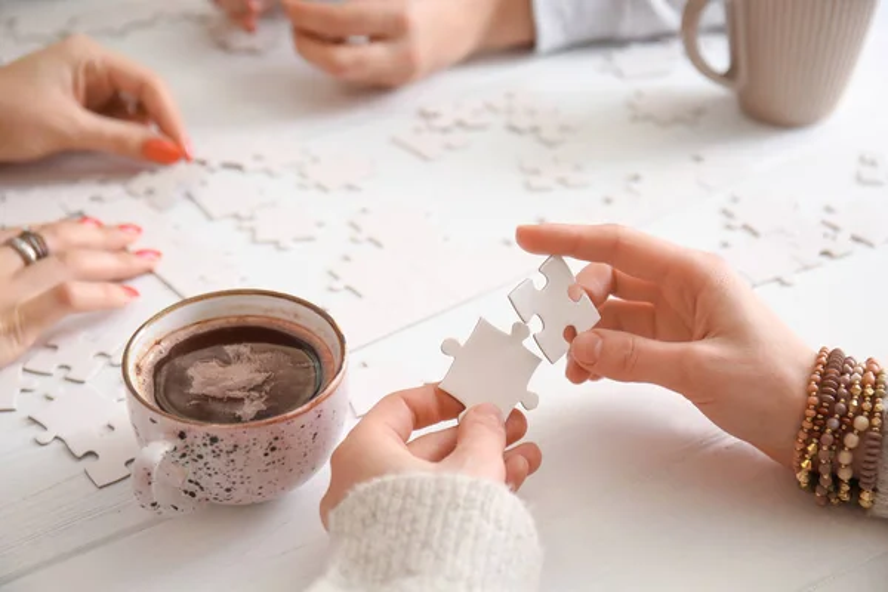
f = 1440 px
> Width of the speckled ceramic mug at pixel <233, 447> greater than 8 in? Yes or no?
no
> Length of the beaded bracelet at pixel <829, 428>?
2.6 in
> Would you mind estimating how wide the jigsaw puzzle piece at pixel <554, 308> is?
1.6 in
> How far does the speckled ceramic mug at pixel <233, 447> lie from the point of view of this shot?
22.9 in
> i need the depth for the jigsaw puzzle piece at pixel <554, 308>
25.2 in
